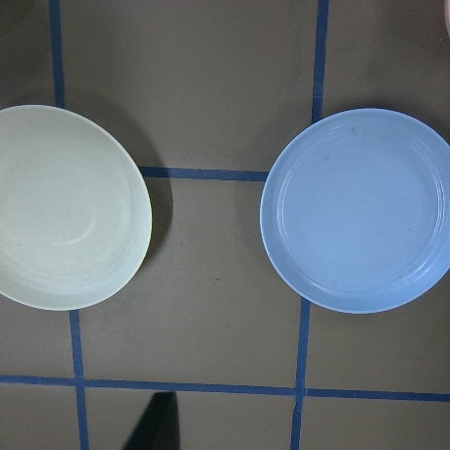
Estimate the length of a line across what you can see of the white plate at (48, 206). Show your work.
Real size ≈ 20.0 cm
Edge pixels: (58, 108), (58, 310)
Size in the image = 310 − 108 = 202 px
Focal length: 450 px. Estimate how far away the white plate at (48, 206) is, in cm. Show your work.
Depth = focal length × real size ÷ size in the image = 450 × 20.0 ÷ 202 = 44.6 cm
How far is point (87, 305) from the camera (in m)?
0.459
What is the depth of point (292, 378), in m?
0.507
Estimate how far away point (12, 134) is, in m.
0.427
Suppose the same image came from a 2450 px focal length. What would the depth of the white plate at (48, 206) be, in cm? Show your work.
Depth = focal length × real size ÷ size in the image = 2450 × 20.0 ÷ 202 = 242.6 cm
